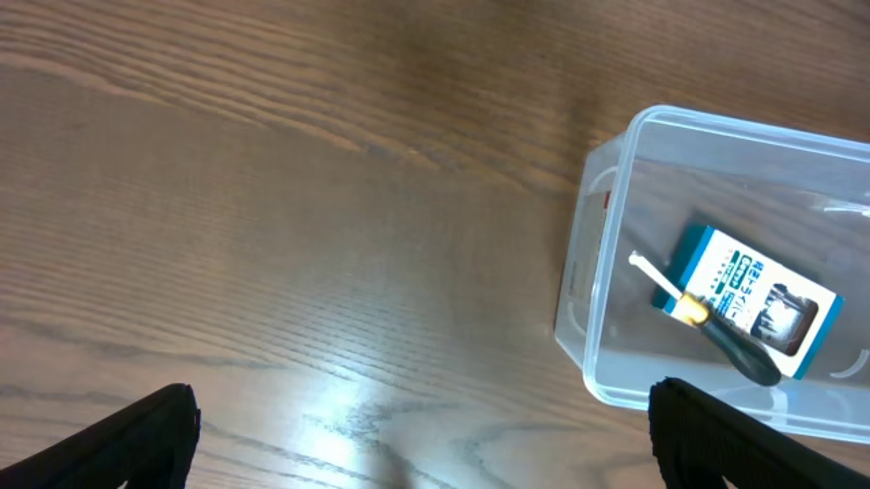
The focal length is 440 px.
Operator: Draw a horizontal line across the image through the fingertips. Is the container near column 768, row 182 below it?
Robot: No.
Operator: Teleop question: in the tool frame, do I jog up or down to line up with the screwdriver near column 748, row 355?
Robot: Down.
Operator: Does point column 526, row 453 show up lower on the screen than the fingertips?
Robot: Yes.
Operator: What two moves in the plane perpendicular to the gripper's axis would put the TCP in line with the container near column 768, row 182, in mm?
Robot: Right: 282mm and down: 45mm.
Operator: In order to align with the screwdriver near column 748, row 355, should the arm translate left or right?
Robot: Right.
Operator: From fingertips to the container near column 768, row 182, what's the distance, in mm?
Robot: Approximately 405mm.
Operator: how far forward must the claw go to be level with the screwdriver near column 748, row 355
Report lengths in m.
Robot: Approximately 0.204m.
